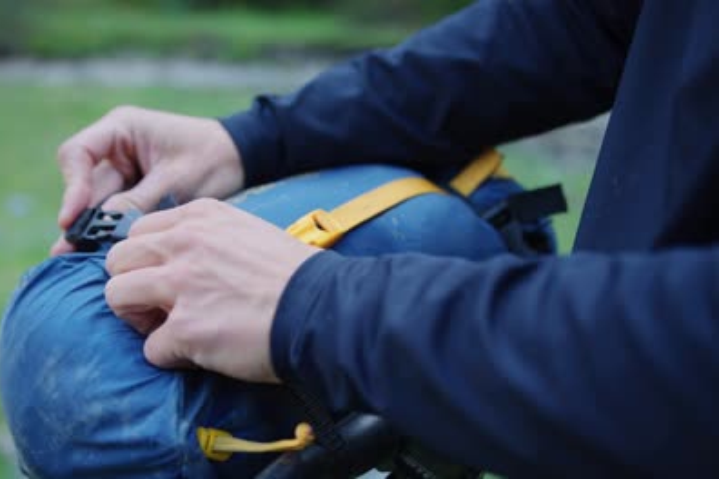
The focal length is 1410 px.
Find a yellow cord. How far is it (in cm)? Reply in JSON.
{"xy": [229, 443], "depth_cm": 93.1}
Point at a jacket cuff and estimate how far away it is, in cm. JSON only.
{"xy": [298, 312], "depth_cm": 86.4}
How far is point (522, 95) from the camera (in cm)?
118.2
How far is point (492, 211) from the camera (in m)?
1.179
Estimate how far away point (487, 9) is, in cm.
119.7
